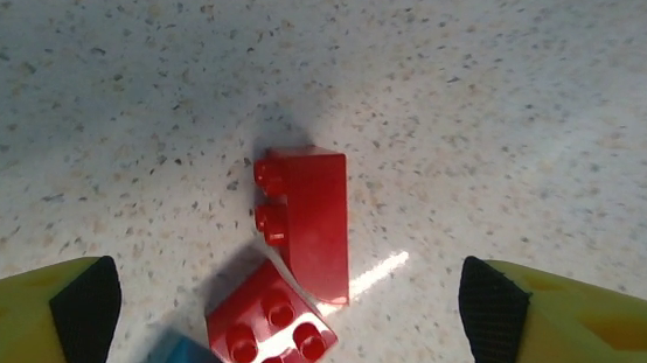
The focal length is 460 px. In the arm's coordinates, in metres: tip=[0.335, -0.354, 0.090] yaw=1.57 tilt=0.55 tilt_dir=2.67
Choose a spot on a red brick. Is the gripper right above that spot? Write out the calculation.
Red brick: pixel (306, 214)
Where the gripper would land: (236, 213)
Error right in the picture ≈ 0.017 m
Error up in the picture ≈ 0.005 m
Picture right, in the arm's axes = (cos(yaw), sin(yaw)) = (cos(1.57), sin(1.57)) = (0.001, 1.000)
Picture up, in the arm's axes = (-sin(yaw), cos(yaw)) = (-1.000, 0.001)
Move = error right × picture right + error up × picture up = 0.017 × (0.001, 1.000) + 0.005 × (-1.000, 0.001) = (-0.005, 0.017) m
New position = tip + move = (0.335, -0.354) + (-0.005, 0.017) = (0.330, -0.337) m
Length of the move = √((-0.005)² + 0.017²) = 0.018 m
Lined up (within 0.02 m)? 0.018 < 0.02, so yes
